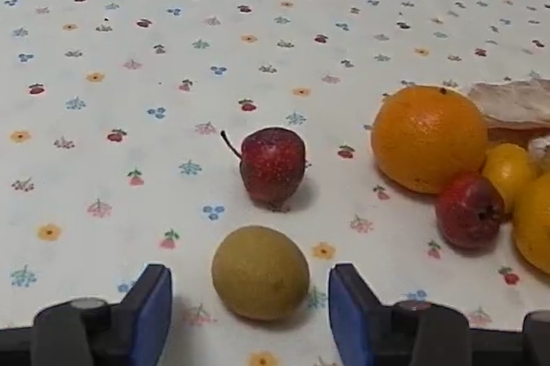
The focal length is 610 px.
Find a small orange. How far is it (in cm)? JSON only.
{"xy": [426, 136], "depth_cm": 21.0}
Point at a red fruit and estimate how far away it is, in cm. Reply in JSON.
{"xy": [471, 209], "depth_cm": 19.6}
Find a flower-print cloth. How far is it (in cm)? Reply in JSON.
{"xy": [7, 139], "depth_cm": 22.3}
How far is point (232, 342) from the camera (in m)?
0.17
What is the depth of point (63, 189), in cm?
20.6
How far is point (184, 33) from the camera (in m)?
0.30
